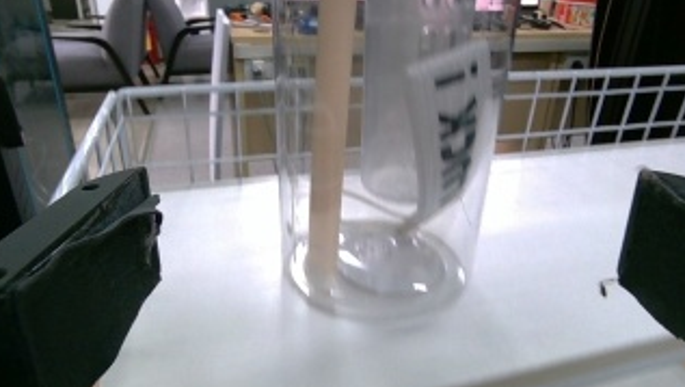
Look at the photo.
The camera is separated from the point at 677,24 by 3.3 feet.
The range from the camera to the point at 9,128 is 3.9 feet.
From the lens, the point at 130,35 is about 10.1 feet away.
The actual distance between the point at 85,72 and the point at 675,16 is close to 10.2 feet.
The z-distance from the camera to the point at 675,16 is 3.4 feet.
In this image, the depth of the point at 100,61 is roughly 9.8 feet.
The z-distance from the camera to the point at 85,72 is 9.7 feet.
